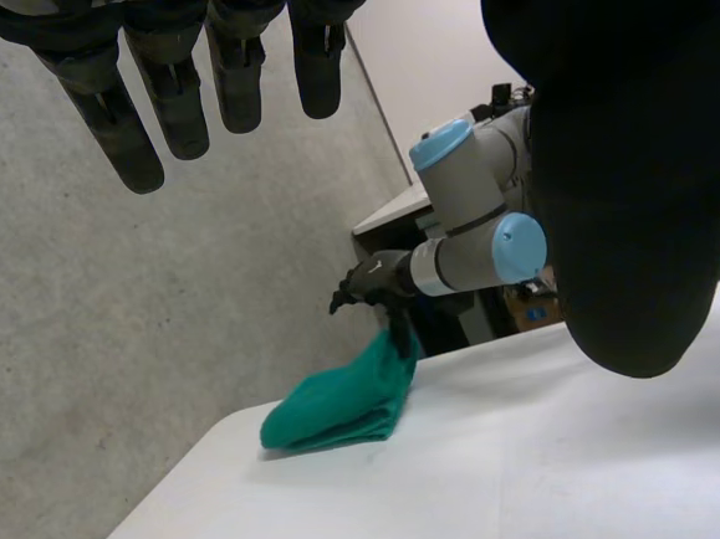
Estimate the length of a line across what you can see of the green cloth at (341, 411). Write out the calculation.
True size ≈ 20.8 cm
Endpoints: (281, 449), (415, 365)
Size in pixels = √((415 − 281)² + (449 − 365)²) = 158 px
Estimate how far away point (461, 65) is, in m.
2.07
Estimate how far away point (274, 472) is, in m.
0.62
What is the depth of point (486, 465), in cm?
45.0
